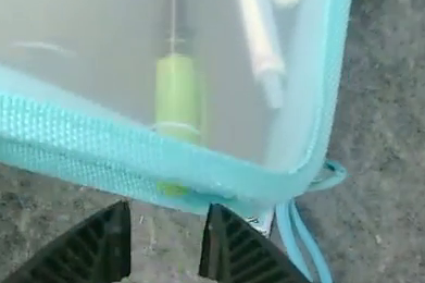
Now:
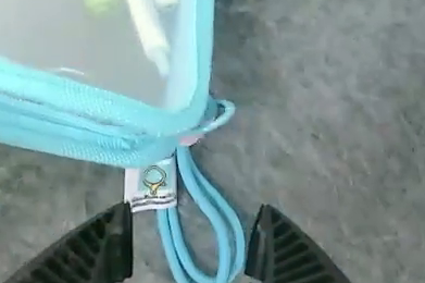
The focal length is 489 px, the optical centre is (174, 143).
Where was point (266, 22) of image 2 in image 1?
out of view
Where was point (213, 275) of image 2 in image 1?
out of view
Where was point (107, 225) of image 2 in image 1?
on the gripper
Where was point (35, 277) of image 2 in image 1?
on the gripper
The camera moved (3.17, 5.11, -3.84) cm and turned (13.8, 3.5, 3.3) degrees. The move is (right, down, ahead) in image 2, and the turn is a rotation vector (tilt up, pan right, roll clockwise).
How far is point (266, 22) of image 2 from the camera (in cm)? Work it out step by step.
Same point in image 1: out of view, so can't triangulate
Estimated depth ~ 26.8 cm
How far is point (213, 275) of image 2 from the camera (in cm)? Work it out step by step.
Same point in image 1: out of view, so can't triangulate
Estimated depth ~ 26.3 cm
